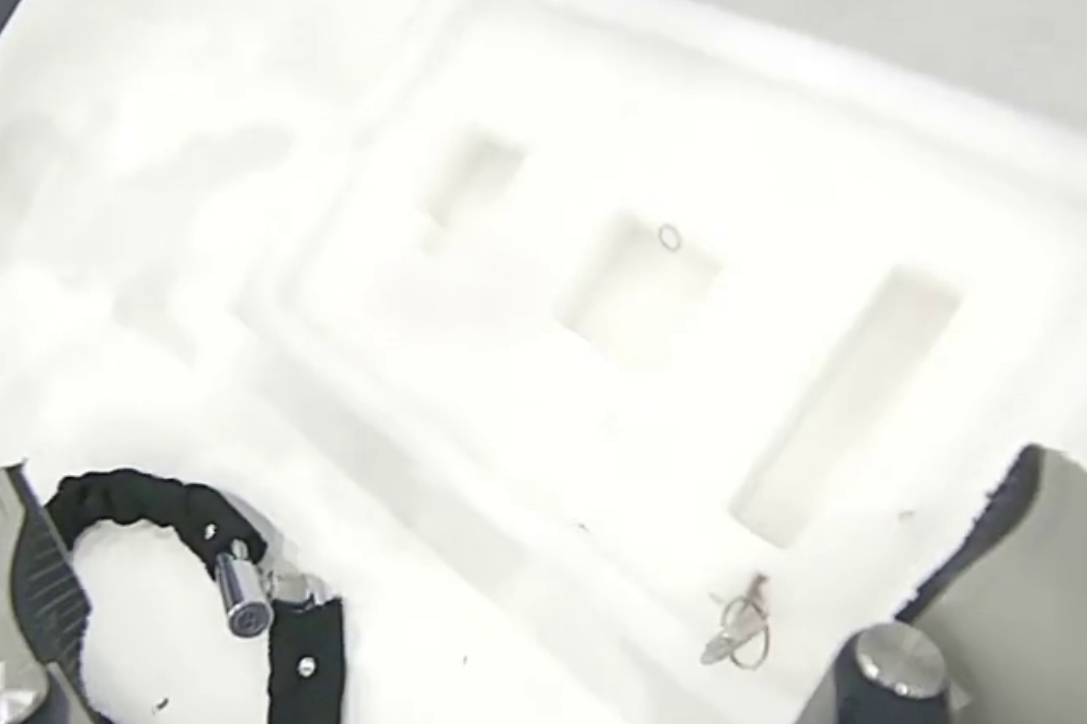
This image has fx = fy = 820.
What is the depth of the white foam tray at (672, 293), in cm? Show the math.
Physical size ≈ 24.0 cm
Edge pixels: (481, 581), (862, 58)
Size in pixels = √((862 - 481)² + (581 - 58)²) = 647 px
Depth = focal length × physical size / size in pixels = 820 × 24.0 / 647 = 30.4 cm
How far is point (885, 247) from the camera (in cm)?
26.2
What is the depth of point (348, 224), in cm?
36.1
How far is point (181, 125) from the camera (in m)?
0.48
